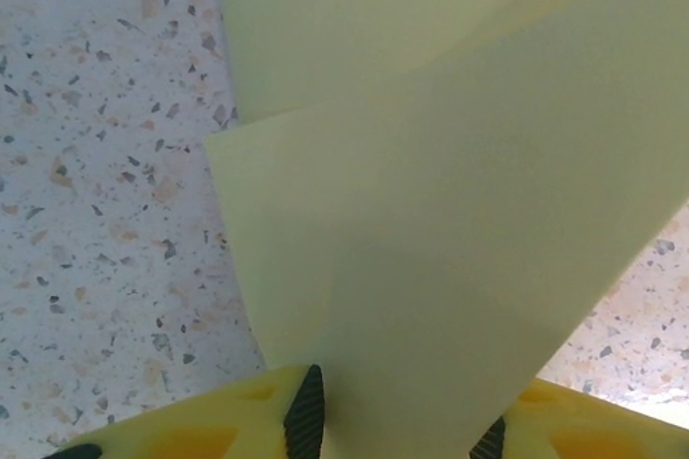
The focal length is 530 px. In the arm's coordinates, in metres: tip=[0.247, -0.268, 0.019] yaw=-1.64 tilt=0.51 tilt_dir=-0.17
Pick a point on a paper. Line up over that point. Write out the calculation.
Paper: at (431, 220)
Spot straight below the gripper: (394, 393)
Offset right in the image ≈ 0.006 m
Offset up in the image ≈ 0.030 m
Image right, in the arm's axes = (cos(yaw), sin(yaw)) = (cos(-1.64), sin(-1.64)) = (-0.069, -0.998)
Image up, in the arm's axes = (-sin(yaw), cos(yaw)) = (0.998, -0.069)
Move = offset right * image right + offset up * image up = 0.006 * (-0.069, -0.998) + 0.030 * (0.998, -0.069) = (0.030, -0.008) m
Target = tip + move = (0.247, -0.268) + (0.030, -0.008) = (0.277, -0.276) m
Distance to move = sqrt(0.030^2 + (-0.008)^2) = 0.031 m
Lined up before the move (within 0.02 m)? 0.031 >= 0.02, so no
